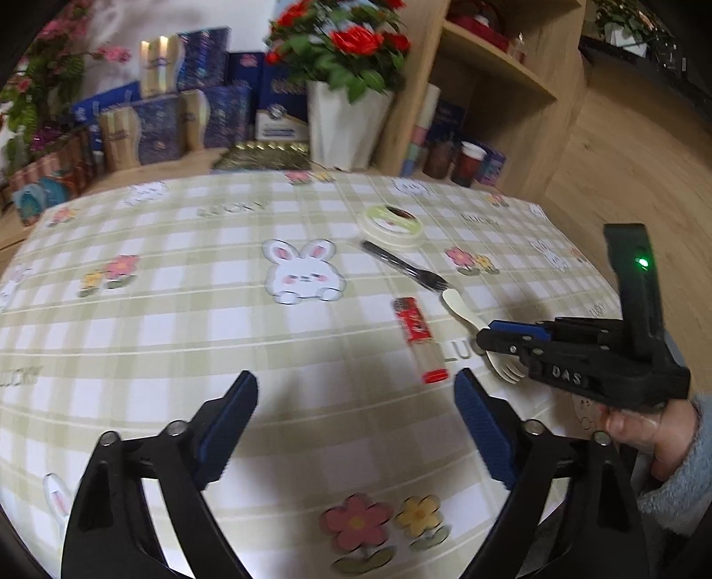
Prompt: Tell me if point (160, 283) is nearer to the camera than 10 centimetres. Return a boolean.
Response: False

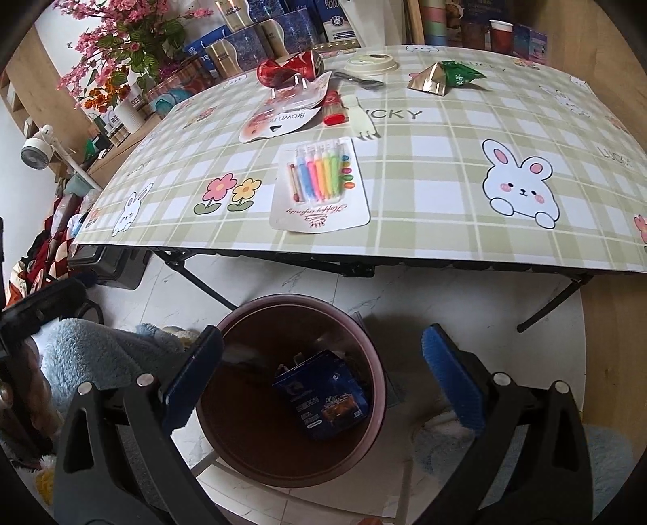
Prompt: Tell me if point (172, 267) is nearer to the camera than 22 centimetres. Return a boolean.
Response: False

